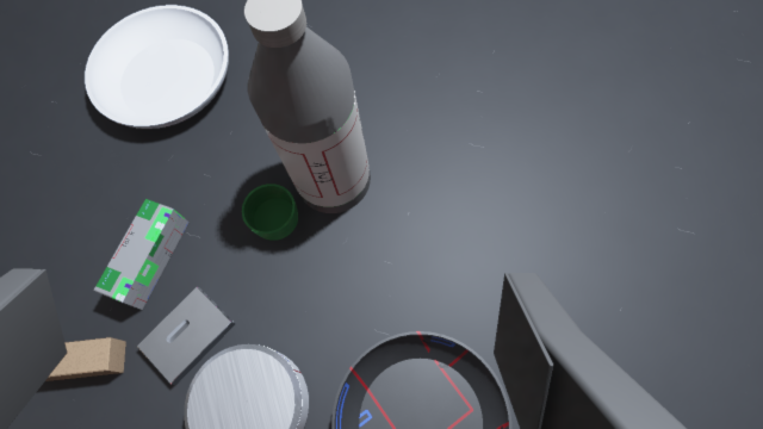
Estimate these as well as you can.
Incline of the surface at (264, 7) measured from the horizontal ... 0°
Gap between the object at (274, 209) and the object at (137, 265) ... 5 cm
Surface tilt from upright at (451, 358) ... 32°
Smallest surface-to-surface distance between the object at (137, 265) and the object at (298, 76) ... 10 cm
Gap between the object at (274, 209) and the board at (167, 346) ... 6 cm
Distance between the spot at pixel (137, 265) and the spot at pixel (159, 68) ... 21 cm
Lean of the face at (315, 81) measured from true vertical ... 26°
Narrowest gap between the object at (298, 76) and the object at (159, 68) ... 10 cm
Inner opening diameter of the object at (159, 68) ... 13 cm
